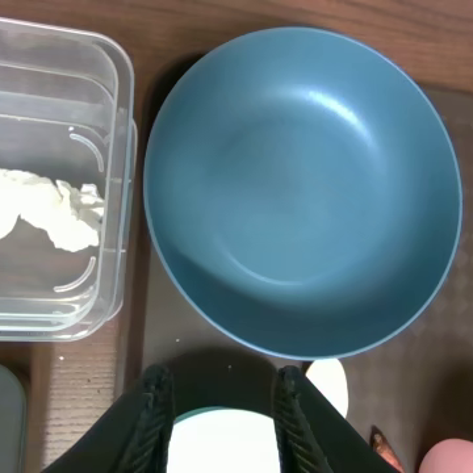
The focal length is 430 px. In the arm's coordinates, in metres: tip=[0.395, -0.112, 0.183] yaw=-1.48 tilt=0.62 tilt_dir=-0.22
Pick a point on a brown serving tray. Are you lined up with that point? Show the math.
Brown serving tray: pixel (442, 382)
Going straight down, the gripper lands at: (157, 324)
Error right in the picture ≈ 0.209 m
Error up in the picture ≈ -0.044 m
Picture right, in the arm's axes = (cos(yaw), sin(yaw)) = (cos(-1.48), sin(-1.48)) = (0.091, -0.996)
Picture up, in the arm's axes = (-sin(yaw), cos(yaw)) = (0.996, 0.091)
Move = error right × picture right + error up × picture up = 0.209 × (0.091, -0.996) + (-0.044) × (0.996, 0.091) = (-0.025, -0.212) m
Goal = tip + move = (0.395, -0.112) + (-0.025, -0.212) = (0.370, -0.324) m
Length of the move = √((-0.025)² + (-0.212)²) = 0.213 m
Lined up (within 0.02 m)? 0.213 ≥ 0.02, so no
